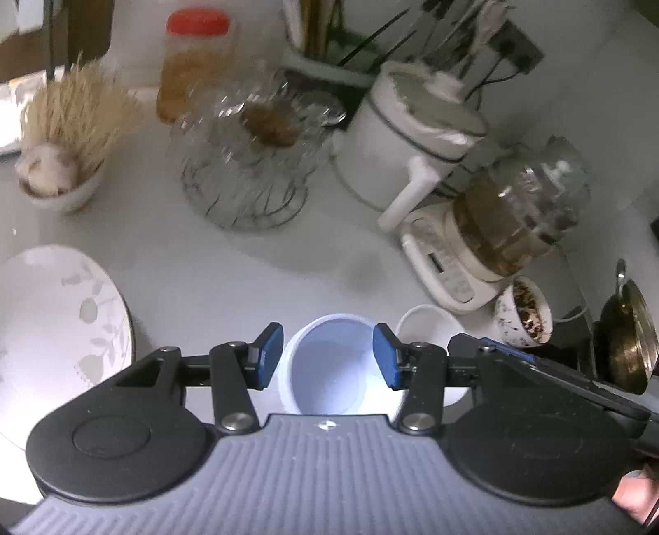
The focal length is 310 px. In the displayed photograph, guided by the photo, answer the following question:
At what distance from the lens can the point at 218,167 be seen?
28.5cm

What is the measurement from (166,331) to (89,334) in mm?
79

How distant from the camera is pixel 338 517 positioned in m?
0.04

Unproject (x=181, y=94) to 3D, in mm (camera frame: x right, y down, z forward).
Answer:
(-219, -241, 367)

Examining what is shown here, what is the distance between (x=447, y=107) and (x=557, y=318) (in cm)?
53.3

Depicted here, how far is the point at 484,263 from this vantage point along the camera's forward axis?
411mm

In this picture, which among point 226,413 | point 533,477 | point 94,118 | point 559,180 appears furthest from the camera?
point 559,180

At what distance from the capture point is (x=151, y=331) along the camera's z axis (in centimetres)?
25.5

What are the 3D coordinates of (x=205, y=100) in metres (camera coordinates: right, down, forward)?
(-0.125, -0.157, 0.258)

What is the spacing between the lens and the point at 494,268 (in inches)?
16.14

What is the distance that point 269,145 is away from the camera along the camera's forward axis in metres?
0.26

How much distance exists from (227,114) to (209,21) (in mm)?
195

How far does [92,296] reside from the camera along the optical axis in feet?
0.70

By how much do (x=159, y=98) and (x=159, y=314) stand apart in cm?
32.8

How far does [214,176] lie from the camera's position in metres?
0.29

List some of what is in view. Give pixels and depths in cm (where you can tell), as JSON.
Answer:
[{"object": "pale blue-white bowl", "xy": [328, 362], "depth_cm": 29.6}, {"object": "toothpick holder", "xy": [66, 139]}, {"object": "red-lidded jar", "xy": [194, 61], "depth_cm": 33.4}]

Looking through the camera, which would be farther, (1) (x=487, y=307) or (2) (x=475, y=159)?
(2) (x=475, y=159)

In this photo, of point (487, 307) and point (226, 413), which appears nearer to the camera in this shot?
point (226, 413)
